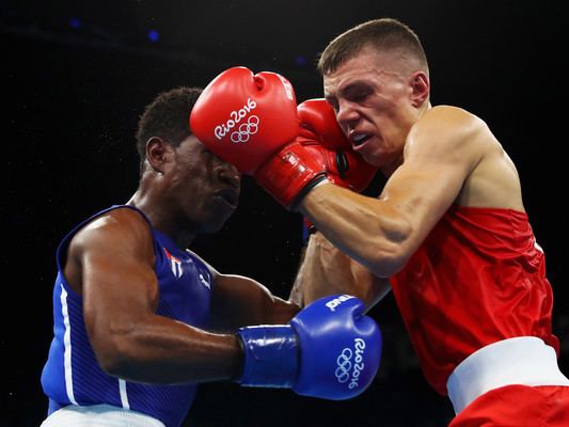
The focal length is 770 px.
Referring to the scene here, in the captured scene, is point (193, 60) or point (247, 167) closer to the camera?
point (247, 167)

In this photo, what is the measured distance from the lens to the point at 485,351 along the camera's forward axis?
83.2 inches

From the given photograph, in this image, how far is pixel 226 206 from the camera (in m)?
2.73

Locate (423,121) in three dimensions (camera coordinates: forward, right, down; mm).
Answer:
(2334, 420, -279)

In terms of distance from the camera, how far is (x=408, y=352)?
10.5 m

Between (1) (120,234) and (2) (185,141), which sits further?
(2) (185,141)

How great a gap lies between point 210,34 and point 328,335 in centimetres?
597

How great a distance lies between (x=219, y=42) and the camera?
7737 millimetres

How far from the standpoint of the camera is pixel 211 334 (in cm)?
213

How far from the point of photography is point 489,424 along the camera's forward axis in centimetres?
199

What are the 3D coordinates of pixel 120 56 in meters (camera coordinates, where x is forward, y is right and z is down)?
(7.63, -1.63, -1.56)

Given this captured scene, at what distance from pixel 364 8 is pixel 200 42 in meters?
1.66

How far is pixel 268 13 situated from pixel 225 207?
200 inches

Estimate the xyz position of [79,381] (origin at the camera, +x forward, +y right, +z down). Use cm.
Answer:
(229, -61, 50)

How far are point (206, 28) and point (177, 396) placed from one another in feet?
18.5

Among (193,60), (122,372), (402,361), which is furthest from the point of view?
(402,361)

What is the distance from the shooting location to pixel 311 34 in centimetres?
786

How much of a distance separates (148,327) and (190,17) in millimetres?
5749

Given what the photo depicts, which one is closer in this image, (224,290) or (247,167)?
(247,167)

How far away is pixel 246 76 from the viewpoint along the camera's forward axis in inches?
95.4

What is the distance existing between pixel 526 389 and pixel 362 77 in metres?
1.10

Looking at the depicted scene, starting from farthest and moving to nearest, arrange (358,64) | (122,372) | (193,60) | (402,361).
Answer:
(402,361) > (193,60) > (358,64) > (122,372)

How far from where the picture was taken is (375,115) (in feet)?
8.21
